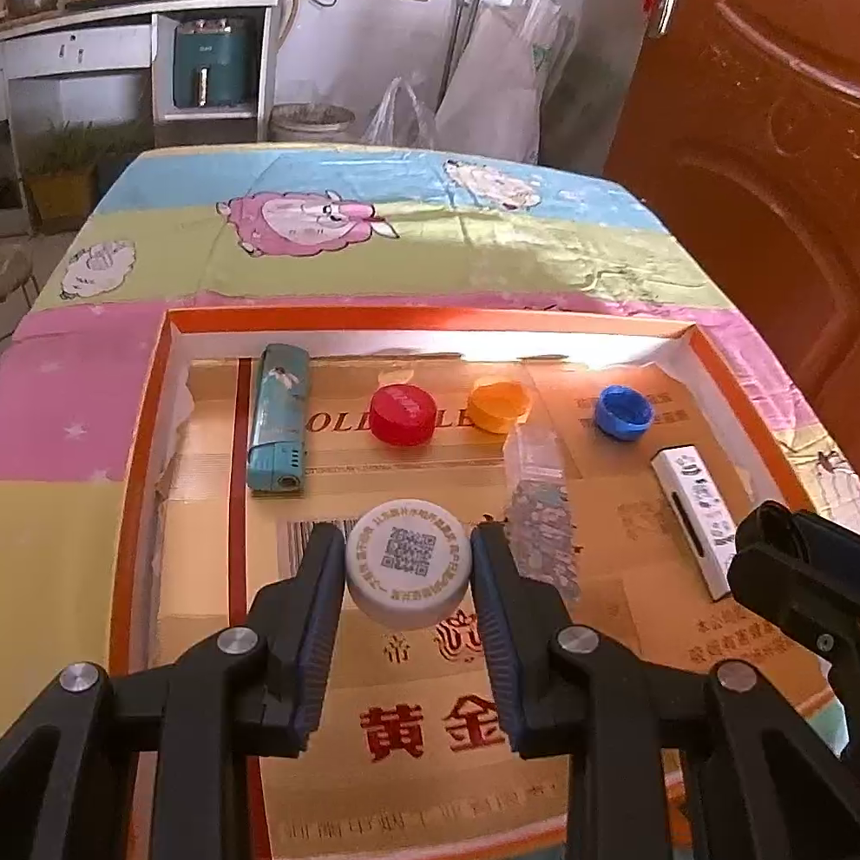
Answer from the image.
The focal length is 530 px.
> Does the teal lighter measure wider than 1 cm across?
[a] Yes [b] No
[a]
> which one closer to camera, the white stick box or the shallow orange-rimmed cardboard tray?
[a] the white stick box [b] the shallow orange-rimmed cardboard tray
[b]
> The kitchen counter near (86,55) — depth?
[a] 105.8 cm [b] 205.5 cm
[a]
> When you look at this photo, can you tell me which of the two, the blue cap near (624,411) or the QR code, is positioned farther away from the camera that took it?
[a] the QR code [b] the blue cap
[b]
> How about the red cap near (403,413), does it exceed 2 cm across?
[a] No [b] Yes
[b]
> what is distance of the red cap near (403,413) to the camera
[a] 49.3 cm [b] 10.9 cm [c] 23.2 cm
[c]
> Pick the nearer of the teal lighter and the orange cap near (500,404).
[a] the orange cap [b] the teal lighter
[b]
